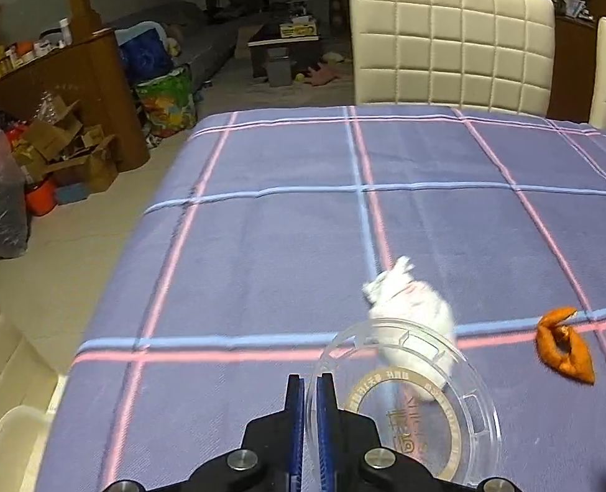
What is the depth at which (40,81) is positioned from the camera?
1.70m

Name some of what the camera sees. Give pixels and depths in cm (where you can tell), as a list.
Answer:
- purple checked tablecloth [464,214]: 30.4 cm
- crumpled white tissue [411,304]: 20.4 cm
- orange peel [564,351]: 19.1 cm
- clear round plastic lid [409,413]

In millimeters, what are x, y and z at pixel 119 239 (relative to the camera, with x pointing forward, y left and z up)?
(1629, 848, 47)

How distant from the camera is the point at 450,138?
415 mm

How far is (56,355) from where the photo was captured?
115.7cm

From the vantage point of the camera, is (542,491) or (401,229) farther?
(401,229)

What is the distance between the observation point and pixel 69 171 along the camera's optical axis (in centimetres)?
188.4

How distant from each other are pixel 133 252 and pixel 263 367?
0.17m

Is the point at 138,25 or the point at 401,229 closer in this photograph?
the point at 401,229

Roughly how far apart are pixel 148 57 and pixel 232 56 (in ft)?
6.89

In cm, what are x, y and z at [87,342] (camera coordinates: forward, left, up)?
(23.7, 15.6, -6.5)

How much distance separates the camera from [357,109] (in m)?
0.49

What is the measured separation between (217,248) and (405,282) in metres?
0.15

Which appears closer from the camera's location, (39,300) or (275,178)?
(275,178)

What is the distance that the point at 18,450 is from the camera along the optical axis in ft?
1.09

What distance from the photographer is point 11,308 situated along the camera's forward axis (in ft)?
4.47

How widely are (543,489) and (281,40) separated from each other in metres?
3.29

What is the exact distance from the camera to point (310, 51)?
116.51 inches
